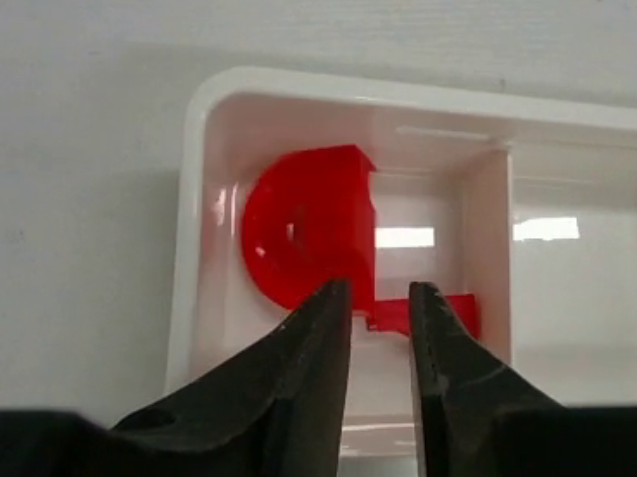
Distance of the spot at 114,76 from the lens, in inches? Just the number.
8.9
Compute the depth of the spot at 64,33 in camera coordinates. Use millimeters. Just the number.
225
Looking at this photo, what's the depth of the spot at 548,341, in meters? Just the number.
0.226
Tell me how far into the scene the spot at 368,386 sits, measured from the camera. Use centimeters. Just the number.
21.7
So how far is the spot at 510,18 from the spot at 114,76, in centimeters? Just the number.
14.2
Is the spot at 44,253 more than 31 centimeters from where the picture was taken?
Nope
